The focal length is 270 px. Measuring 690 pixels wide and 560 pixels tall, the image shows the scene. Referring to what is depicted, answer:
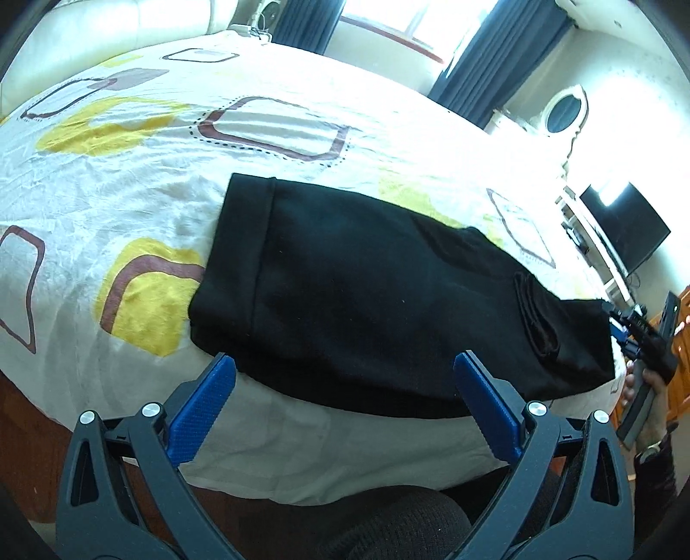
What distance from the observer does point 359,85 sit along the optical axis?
75.0 cm

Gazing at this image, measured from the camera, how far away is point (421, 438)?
7.31 inches

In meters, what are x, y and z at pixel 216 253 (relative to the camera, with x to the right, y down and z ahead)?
(-0.087, -0.018, 0.166)

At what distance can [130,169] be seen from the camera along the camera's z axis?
190mm

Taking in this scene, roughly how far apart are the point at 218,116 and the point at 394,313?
363mm

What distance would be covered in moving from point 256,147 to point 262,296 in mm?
224

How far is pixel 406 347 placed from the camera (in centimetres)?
18.1

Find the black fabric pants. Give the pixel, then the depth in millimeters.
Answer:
(367,293), 189 millimeters

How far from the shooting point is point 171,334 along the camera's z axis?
13.6cm

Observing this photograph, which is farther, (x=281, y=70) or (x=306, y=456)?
(x=281, y=70)

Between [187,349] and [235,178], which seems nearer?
[187,349]

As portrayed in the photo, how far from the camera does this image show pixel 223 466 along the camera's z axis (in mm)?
152

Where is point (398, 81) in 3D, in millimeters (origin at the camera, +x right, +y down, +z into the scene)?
(619, -2279, 2399)

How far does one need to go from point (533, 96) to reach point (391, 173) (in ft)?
11.84

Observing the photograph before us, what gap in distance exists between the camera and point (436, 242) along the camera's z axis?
27.2 cm

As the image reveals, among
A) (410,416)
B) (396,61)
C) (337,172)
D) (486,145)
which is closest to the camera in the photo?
(410,416)

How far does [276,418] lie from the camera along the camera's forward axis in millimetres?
147

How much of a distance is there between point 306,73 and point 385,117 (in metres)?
0.32
